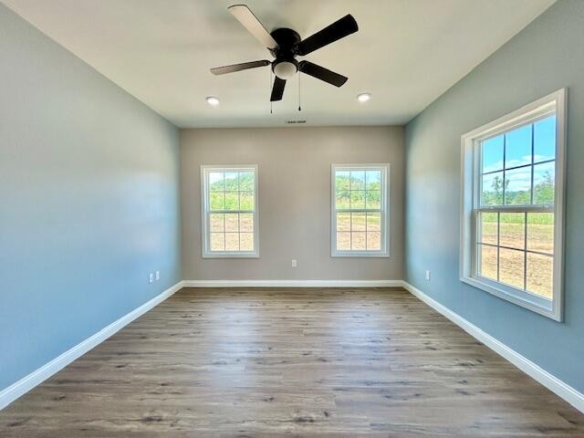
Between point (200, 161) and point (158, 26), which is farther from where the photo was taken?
point (200, 161)

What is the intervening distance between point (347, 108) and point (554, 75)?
2063 mm

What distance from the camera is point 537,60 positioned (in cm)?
187

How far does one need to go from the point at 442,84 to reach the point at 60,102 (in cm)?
371

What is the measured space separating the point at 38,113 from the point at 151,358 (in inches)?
85.4

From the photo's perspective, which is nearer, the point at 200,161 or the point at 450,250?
the point at 450,250

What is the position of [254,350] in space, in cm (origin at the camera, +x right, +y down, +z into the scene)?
(-35, 122, 234)

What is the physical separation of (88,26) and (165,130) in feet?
6.39

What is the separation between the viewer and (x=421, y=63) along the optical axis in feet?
7.93

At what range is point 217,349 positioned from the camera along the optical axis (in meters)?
2.36

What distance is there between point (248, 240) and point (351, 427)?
314 cm

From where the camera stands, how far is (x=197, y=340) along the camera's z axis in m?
2.53

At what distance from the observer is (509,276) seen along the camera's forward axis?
2.27 meters

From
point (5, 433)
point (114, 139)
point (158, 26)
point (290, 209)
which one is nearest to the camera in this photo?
point (5, 433)

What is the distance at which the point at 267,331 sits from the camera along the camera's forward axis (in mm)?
2705

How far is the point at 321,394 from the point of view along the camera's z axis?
178 centimetres

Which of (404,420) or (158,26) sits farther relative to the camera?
(158,26)

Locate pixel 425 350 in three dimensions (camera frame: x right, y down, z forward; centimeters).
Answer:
(123, 121, 232)

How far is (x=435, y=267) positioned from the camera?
3305 millimetres

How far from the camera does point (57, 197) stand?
207 cm

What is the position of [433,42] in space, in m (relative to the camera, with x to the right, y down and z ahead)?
(1.18, -1.47, 2.11)

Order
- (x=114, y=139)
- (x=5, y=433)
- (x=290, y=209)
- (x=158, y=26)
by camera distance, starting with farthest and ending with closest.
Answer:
1. (x=290, y=209)
2. (x=114, y=139)
3. (x=158, y=26)
4. (x=5, y=433)

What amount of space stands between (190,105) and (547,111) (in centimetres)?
360
